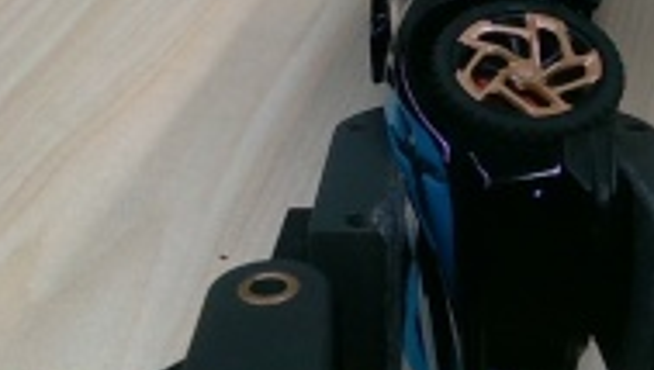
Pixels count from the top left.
If you measured straight from the spot at column 416, row 247 to the spot at column 268, row 102 with a ruler, what would you get in cm? 10.0 centimetres
If you measured straight from the spot at column 382, row 153 to the spot at column 503, row 150 with a ruler, what would you get in cm? 1.9 centimetres
If you measured straight from the spot at column 102, row 312 to the spot at column 638, row 57 with a ruler, what would you get in cm? 12.6 centimetres
Let me know the depth of the spot at column 416, row 247. (Unit: cm) 8.1 centimetres
Does the camera see the spot at column 102, row 312 from a shorter distance than the spot at column 330, row 357? No
In this image, is the spot at column 268, row 102 over 10 centimetres away from the camera? Yes
